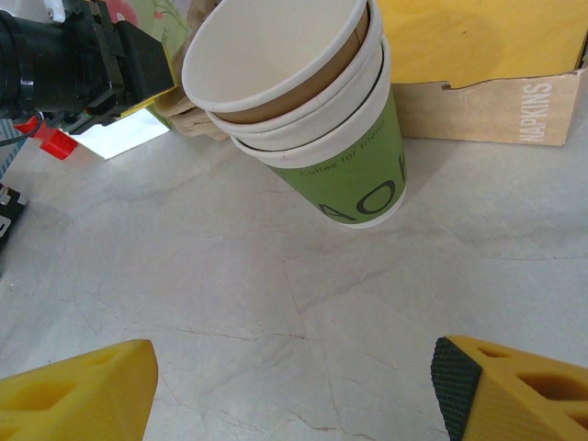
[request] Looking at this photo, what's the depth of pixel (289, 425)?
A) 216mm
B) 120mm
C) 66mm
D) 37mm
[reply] A
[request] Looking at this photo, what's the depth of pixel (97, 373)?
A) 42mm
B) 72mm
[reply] B
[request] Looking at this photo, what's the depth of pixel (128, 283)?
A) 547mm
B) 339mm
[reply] B
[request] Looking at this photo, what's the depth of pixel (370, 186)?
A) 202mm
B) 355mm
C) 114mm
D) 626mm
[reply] A
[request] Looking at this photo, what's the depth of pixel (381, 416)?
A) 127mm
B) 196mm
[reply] B
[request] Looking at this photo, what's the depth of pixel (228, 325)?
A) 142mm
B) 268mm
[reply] B
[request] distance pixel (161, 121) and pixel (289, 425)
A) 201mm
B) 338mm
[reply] B
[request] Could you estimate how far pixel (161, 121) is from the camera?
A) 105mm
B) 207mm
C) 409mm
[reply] C
